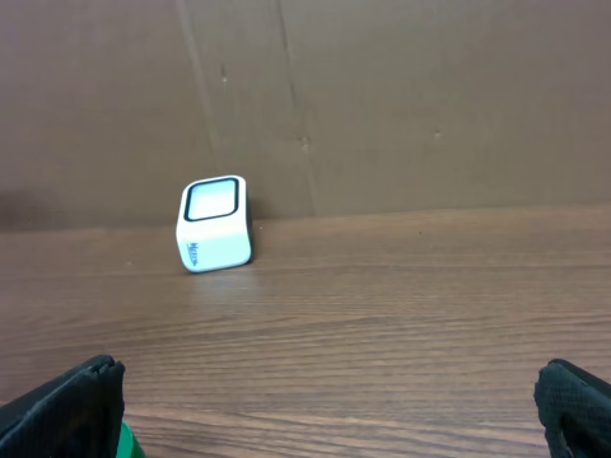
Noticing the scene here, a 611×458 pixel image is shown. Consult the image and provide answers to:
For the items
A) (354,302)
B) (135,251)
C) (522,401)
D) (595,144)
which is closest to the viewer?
(522,401)

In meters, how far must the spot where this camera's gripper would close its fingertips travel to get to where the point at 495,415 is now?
0.24

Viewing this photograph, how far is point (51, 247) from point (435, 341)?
2.164 ft

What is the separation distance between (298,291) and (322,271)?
0.157 feet

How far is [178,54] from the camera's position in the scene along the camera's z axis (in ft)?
1.98

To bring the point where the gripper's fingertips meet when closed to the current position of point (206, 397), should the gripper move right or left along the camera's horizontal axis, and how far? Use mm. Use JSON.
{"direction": "left", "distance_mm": 89}

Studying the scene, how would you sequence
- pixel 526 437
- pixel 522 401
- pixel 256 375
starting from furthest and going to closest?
1. pixel 256 375
2. pixel 522 401
3. pixel 526 437

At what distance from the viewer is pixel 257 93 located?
600mm

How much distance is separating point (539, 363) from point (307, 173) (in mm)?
416

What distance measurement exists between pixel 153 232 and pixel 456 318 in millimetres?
524

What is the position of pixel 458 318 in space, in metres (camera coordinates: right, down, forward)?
(0.145, 0.085, 0.378)

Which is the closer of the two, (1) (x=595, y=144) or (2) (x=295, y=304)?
(2) (x=295, y=304)

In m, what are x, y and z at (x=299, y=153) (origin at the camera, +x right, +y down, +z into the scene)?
(-0.007, -0.114, 0.623)

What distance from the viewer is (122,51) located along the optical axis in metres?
0.63

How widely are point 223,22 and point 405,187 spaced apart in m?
0.34

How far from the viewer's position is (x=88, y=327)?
0.48m

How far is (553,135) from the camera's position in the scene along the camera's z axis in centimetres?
52.0

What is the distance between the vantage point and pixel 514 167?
0.55m

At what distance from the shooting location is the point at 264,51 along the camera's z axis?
57.1 cm

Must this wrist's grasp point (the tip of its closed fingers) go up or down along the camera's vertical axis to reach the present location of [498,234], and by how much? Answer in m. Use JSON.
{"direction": "up", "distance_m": 0.027}

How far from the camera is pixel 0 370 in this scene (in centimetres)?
43.5

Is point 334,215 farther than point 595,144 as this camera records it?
Yes

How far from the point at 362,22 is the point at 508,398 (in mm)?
461

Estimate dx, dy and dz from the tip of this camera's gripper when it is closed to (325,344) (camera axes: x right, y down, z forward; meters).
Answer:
(0.011, 0.072, 0.287)

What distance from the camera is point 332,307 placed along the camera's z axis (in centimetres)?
43.1

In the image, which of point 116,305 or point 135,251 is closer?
point 116,305

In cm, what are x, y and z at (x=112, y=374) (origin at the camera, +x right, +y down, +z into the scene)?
(-4.3, 3.2, 9.5)
